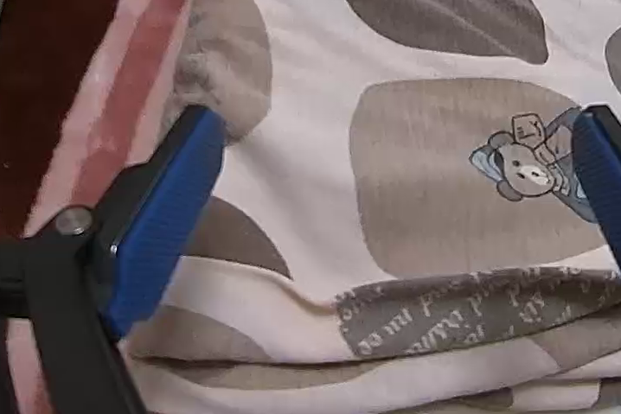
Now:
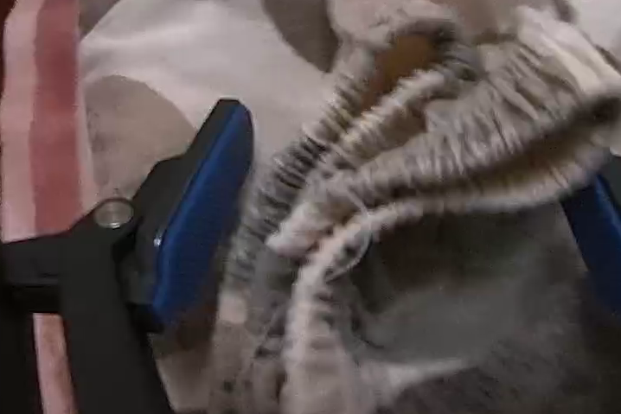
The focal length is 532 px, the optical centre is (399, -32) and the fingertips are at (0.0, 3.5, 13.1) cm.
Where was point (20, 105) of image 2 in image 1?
out of view
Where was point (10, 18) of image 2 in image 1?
out of view
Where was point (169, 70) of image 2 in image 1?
out of view
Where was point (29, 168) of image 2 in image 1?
[129, 38]
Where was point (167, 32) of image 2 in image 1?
out of view
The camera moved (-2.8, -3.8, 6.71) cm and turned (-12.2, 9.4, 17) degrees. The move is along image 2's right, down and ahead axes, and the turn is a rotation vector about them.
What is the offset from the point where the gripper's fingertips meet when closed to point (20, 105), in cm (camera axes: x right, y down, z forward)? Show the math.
In image 1: out of view, so can't triangulate
Depth by eye ≈ 14.0 cm
Right of the camera ≈ -12.7 cm
Down from the camera ≈ 4.6 cm
From the fingertips = (right, down, depth) - fingertips = (-12.7, 4.6, 14.0) - (0.0, 3.5, 13.1) = (-12.7, 1.1, 0.9) cm
Between the fingers? no
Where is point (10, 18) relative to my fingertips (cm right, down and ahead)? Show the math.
In image 1: out of view, so can't triangulate
Depth by eye ≈ 16.2 cm
Right of the camera ≈ -14.8 cm
Down from the camera ≈ 1.9 cm
From the fingertips = (right, down, depth) - fingertips = (-14.8, 1.9, 16.2) - (0.0, 3.5, 13.1) = (-14.8, -1.6, 3.1) cm
Between the fingers? no
